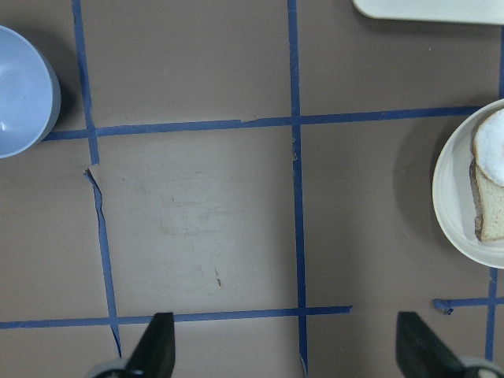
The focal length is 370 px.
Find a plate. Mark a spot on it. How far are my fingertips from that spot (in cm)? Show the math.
Where the fingertips would meet: pixel (282, 321), depth ≈ 16.0 cm
Plate: pixel (452, 193), depth ≈ 43.2 cm
Forward = object depth − fingertip depth = 43.2 − 16.0 = 27.2 cm
Right of the fingertips ≈ 22.2 cm
Down from the fingertips ≈ -5.4 cm
Total distance = √(forward² + right² + down²) = √(27.2² + 22.2² + (-5.4)²) = 35.5 cm
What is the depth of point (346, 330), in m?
0.47
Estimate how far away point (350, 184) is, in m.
0.44
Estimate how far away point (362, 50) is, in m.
0.41
